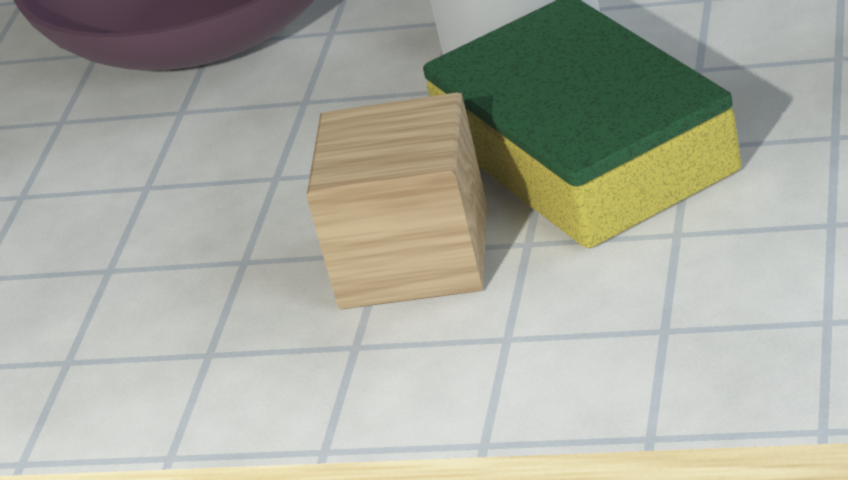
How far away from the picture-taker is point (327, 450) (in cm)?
73.8

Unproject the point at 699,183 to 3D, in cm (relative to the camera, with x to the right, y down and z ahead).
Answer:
(9.9, -2.0, 80.9)

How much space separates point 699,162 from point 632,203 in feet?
0.098

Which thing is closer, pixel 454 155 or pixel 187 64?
pixel 454 155

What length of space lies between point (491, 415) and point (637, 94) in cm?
14.5

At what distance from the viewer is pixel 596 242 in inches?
31.32

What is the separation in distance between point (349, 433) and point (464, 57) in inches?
7.11

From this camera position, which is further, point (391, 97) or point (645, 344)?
point (391, 97)

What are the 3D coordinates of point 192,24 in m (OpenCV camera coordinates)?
(-0.094, -0.087, 0.908)

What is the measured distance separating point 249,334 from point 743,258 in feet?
0.578

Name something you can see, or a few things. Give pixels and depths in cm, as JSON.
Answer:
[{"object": "sponge", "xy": [588, 119], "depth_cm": 80.4}]

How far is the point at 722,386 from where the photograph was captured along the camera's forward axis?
0.723 meters

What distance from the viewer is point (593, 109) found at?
0.809m

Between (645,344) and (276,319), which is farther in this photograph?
(276,319)

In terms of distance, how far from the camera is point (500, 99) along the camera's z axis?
0.827 m

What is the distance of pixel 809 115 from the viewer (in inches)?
33.00

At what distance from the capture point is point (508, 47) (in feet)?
2.808

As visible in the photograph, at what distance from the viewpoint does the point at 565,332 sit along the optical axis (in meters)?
0.762
